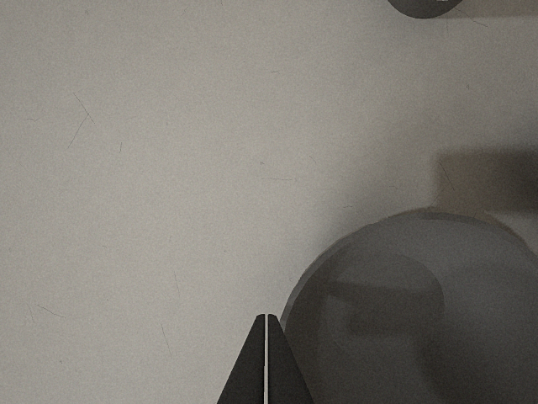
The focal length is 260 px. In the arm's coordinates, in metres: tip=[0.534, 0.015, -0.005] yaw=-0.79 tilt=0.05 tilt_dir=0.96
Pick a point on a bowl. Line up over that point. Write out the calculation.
Bowl: pixel (419, 315)
Spot straight below the gripper: (267, 270)
Error right in the picture ≈ 0.089 m
Error up in the picture ≈ -0.024 m
Picture right, in the arm's axes = (cos(yaw), sin(yaw)) = (cos(-0.79), sin(-0.79)) = (0.704, -0.710)
Picture up, in the arm's axes = (-sin(yaw), cos(yaw)) = (0.710, 0.704)
Move = error right × picture right + error up × picture up = 0.089 × (0.704, -0.710) + (-0.024) × (0.710, 0.704) = (0.046, -0.080) m
Goal = tip + move = (0.534, 0.015) + (0.046, -0.080) = (0.580, -0.065) m
Length of the move = √(0.046² + (-0.080)²) = 0.092 m
Already lined up (within 0.02 m)? 0.092 ≥ 0.02, so no
